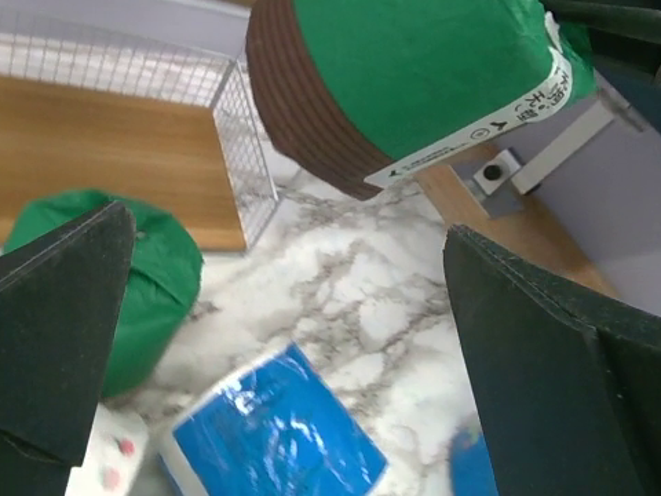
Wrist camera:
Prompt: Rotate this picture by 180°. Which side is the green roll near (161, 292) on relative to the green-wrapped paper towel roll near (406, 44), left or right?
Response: Right

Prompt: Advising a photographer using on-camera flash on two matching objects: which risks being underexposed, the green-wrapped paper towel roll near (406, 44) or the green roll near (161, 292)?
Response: The green roll

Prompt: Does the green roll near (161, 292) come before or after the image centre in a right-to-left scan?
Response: After

